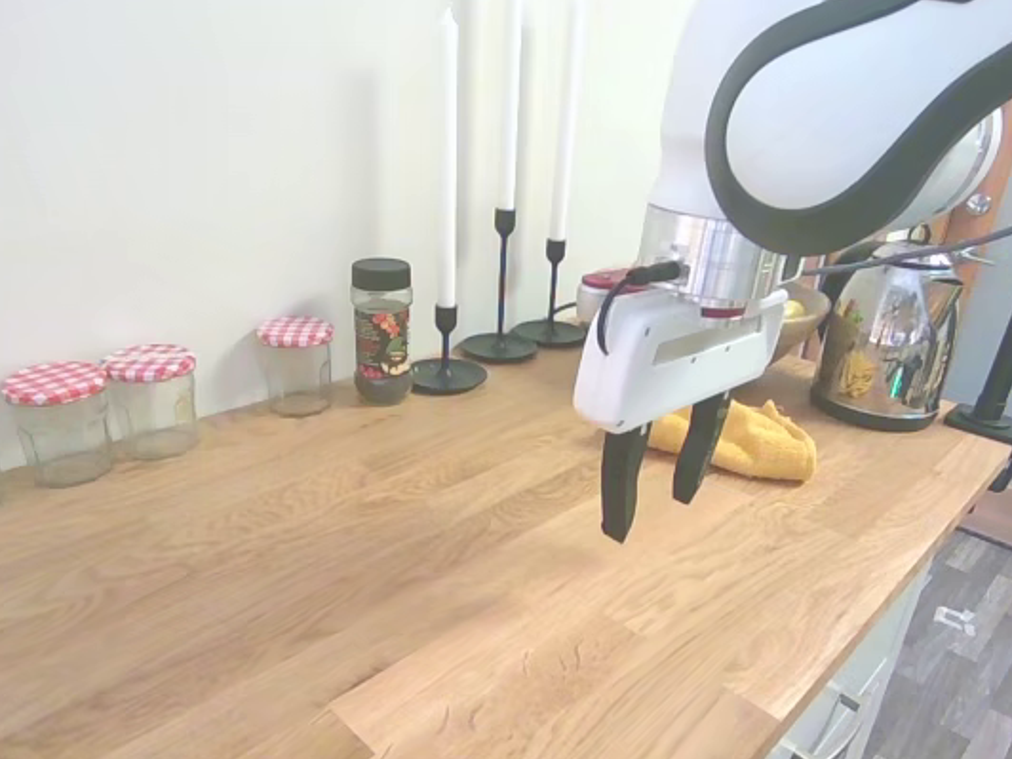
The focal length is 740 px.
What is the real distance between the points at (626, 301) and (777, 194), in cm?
12.0
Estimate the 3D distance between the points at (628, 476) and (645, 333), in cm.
10.9
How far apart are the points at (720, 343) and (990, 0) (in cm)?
25.1
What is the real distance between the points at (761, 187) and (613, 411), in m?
0.155
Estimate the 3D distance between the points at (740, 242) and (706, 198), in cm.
3.2
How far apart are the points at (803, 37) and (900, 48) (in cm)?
3.8
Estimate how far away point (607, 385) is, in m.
0.434
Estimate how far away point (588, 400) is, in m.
0.445
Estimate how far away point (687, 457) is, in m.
0.569
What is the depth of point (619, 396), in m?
0.431
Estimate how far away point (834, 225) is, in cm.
31.7
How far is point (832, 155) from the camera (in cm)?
30.0
